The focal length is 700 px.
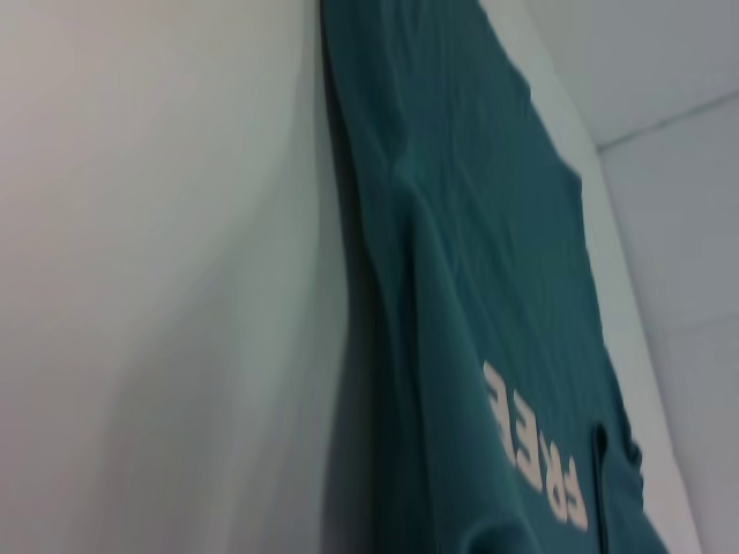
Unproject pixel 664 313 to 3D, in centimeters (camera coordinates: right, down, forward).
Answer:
(44.8, 4.7, 105.2)

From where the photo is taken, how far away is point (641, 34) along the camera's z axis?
1.054 meters

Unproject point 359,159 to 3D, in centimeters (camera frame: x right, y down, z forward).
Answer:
(-0.1, -5.3, 30.2)

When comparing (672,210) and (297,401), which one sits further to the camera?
(672,210)

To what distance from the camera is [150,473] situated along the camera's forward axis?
0.545ft

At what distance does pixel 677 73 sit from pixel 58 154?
44.56 inches

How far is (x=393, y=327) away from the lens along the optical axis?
27.3 centimetres

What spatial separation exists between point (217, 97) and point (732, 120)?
1.117 m

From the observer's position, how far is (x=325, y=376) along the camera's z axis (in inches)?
9.64

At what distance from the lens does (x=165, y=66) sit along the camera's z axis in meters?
0.221

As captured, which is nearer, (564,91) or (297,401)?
(297,401)

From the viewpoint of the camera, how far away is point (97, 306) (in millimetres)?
168

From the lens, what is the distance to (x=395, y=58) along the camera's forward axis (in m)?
0.417

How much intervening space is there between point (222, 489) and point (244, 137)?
123 millimetres

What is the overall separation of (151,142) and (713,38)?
1.083 metres

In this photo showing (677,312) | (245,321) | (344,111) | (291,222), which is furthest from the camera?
(677,312)

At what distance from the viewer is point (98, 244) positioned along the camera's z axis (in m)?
0.174

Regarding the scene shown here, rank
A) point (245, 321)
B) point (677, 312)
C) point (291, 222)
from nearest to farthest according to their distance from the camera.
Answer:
point (245, 321) → point (291, 222) → point (677, 312)

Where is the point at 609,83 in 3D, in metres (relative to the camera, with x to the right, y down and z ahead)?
(0.391, -0.315, 1.123)

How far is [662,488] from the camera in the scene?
0.768 meters

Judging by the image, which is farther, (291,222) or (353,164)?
(353,164)

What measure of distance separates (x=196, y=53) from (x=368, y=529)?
17.1 cm

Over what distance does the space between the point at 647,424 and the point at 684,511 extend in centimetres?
12.7
